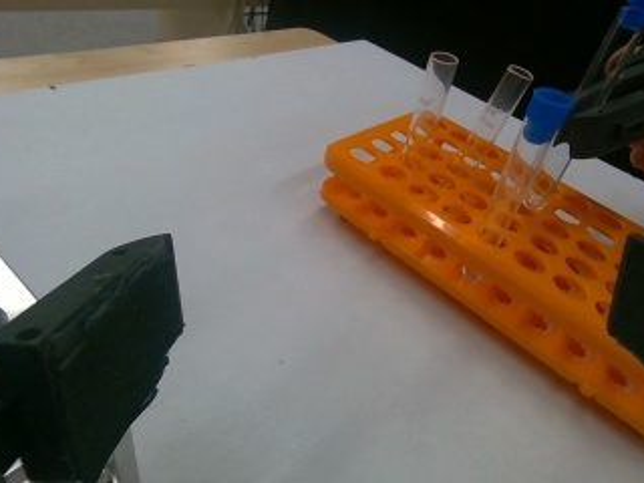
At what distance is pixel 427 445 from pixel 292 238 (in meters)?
0.14

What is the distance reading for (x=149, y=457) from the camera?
0.539 ft

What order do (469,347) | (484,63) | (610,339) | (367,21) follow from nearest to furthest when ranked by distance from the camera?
(610,339)
(469,347)
(484,63)
(367,21)

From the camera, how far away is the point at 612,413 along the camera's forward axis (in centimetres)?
21.7

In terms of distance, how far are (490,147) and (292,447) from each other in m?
0.24

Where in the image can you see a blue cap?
(638, 5)

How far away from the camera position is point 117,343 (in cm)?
6.9

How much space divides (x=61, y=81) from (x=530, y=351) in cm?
42.3

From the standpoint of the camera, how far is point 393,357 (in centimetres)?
21.9

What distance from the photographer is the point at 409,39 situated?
1.23 m

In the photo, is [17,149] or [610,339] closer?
[610,339]

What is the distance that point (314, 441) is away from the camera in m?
0.18

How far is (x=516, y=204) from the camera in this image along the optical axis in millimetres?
207

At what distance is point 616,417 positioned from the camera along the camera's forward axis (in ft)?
0.71

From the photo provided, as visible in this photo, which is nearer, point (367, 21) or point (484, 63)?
point (484, 63)

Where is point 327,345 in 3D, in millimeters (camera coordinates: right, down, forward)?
(3, 51, 217)

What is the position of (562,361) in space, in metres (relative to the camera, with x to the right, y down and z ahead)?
(0.121, 0.060, 0.212)

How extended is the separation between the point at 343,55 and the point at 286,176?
278 millimetres
